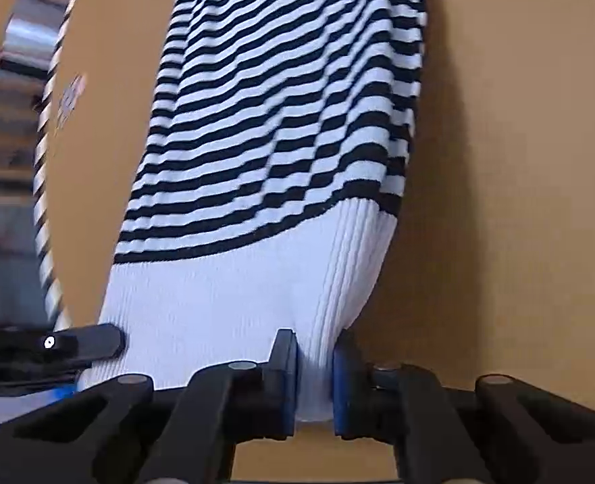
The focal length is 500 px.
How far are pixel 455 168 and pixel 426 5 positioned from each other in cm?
7.6

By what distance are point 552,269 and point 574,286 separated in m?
0.011

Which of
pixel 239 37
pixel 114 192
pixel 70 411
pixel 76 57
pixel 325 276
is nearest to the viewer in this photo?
pixel 70 411

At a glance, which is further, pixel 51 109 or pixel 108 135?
pixel 51 109

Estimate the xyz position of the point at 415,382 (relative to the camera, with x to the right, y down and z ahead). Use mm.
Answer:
(22, 27, 92)

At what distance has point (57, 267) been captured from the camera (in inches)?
19.73

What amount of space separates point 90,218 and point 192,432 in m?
0.418

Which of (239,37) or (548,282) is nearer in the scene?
(548,282)

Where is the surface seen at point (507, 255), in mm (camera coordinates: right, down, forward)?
(81, 5, 186)

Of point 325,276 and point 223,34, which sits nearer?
point 325,276

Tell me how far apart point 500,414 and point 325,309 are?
0.242 feet

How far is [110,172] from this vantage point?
16.94 inches

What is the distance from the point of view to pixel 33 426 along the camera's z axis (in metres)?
0.073

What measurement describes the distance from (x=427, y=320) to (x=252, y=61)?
0.160 metres

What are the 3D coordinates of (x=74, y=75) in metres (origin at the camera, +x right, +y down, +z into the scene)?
(-0.269, -0.197, 0.545)

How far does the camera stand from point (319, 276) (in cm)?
15.1

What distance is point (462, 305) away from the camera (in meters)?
0.198

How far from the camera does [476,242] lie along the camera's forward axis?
196mm

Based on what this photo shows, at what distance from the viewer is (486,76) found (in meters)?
0.197

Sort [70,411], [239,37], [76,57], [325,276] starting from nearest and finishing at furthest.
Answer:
1. [70,411]
2. [325,276]
3. [239,37]
4. [76,57]

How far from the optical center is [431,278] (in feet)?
0.686

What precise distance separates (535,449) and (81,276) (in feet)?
1.498

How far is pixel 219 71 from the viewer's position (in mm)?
276
